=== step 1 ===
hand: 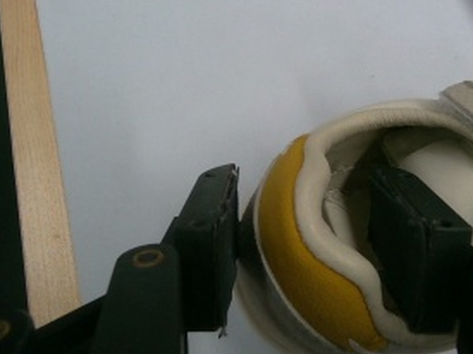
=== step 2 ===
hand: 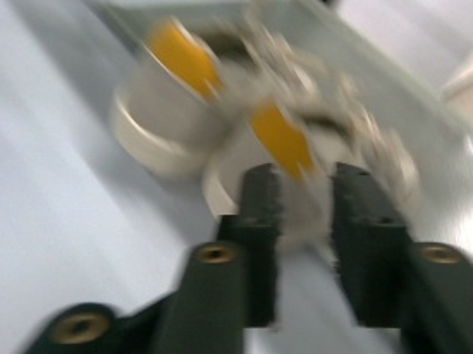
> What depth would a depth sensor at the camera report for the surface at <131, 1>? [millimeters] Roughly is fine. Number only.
340
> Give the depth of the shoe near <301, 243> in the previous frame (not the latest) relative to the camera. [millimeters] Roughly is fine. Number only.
78
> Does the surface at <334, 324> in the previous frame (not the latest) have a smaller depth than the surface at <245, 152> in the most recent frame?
Yes
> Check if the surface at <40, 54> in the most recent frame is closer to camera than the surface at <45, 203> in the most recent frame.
No
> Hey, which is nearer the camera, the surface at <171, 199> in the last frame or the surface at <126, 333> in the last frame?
surface at <126, 333> in the last frame
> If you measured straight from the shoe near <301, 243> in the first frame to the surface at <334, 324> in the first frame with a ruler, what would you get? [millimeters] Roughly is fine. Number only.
18
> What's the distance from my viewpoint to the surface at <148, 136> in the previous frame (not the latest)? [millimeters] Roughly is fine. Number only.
152
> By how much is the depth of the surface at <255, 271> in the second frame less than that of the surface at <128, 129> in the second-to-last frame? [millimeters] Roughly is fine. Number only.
80
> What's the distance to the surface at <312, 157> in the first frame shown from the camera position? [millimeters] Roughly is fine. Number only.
89
